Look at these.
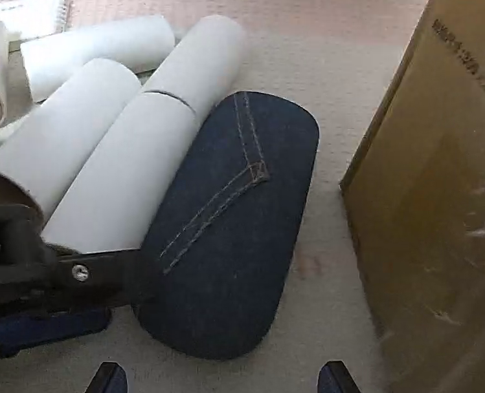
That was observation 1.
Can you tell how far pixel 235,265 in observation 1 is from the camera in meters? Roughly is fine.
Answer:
0.17 m
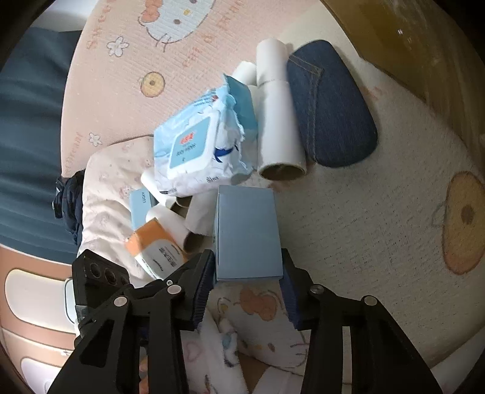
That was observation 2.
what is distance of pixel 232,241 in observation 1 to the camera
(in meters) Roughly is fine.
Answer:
0.18 m
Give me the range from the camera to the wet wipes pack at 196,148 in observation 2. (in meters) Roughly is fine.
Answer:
0.18 m
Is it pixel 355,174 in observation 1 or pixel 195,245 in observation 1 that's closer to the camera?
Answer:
Pixel 195,245 in observation 1
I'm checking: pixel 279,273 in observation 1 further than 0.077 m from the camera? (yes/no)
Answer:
Yes
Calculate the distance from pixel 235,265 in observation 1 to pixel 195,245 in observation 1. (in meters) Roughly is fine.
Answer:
0.02 m
